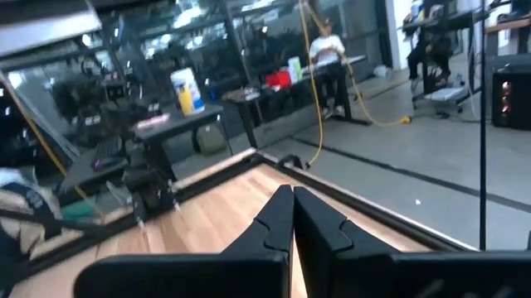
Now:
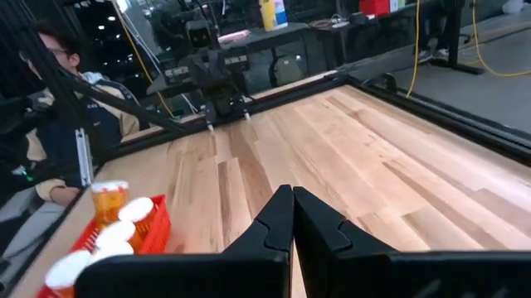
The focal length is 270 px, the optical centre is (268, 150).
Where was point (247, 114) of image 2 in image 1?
[176, 205]
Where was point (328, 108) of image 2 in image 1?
[249, 190]
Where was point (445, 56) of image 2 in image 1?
[341, 112]
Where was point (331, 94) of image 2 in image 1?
[251, 176]
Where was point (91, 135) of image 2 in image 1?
out of view
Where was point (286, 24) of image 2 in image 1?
[203, 108]
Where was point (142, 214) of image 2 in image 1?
out of view
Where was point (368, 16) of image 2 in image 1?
[275, 89]
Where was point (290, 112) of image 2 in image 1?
[217, 197]
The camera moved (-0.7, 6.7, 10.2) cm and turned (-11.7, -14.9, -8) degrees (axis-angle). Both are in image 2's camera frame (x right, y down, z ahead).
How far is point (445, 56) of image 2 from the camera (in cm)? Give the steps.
Match in image 1: (341, 112)
Lens distortion: small
With the camera's turn undone = (341, 112) rotated by (11.7, 14.9, 8) degrees = (440, 63)
Disparity in y = 63 - 56 = 7 px, too small to triangulate
Depth by eye ~ 342.5 cm
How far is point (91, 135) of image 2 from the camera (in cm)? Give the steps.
Match in image 1: out of view, so can't triangulate
Depth by eye ~ 71.5 cm
